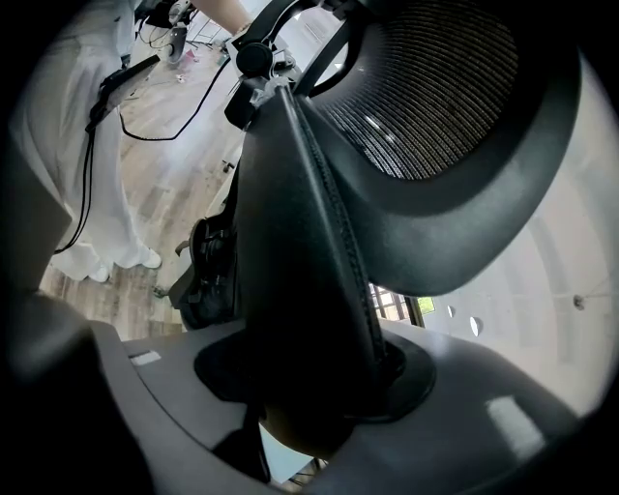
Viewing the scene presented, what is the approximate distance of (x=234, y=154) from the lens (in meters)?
1.273

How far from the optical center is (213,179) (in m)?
1.130

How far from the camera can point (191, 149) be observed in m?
1.002

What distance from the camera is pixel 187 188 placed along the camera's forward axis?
901mm

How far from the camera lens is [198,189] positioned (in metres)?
0.984

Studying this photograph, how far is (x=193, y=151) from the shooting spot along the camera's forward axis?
3.332 ft

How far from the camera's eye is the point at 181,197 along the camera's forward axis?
0.845 m

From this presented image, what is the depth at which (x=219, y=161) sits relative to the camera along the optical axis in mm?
1240

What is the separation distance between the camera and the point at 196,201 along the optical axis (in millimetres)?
945
